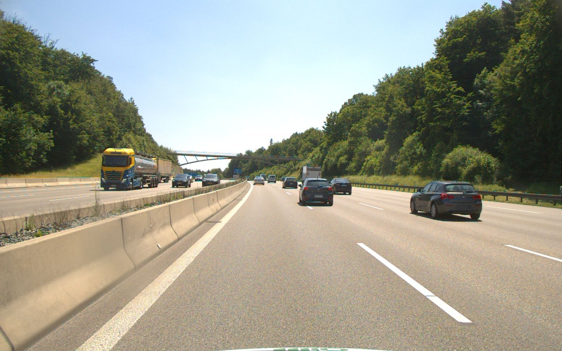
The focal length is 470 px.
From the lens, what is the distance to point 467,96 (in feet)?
222

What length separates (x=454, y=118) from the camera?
222ft

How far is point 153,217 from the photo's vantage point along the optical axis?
9224mm

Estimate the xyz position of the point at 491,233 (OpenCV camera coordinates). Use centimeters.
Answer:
(585, 165, 1345)

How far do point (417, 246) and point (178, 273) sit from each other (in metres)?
5.70

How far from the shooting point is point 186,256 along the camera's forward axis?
8907 mm

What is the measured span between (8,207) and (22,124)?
54331mm

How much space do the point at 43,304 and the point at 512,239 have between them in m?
11.0

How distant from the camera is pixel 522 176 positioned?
56.2 metres

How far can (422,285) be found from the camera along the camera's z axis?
6.77 meters

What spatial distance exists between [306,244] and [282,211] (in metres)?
10.3

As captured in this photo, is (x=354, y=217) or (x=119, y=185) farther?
(x=119, y=185)

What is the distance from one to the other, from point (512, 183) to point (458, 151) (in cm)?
814

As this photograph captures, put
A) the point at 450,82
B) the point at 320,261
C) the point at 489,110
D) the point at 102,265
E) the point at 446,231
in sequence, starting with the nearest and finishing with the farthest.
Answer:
the point at 102,265 → the point at 320,261 → the point at 446,231 → the point at 489,110 → the point at 450,82

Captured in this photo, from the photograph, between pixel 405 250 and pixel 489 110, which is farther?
pixel 489 110

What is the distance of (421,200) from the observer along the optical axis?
66.4 ft

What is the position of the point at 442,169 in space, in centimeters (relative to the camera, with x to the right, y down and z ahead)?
(2001, -39, 6040)

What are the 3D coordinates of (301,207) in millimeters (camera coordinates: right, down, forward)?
(776, 1669, 23725)

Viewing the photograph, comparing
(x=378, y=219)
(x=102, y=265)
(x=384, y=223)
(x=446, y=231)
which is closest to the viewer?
(x=102, y=265)

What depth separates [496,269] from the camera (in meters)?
8.00

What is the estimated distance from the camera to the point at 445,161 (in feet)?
197

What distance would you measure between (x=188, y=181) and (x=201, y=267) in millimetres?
51134

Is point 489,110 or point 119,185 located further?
point 489,110
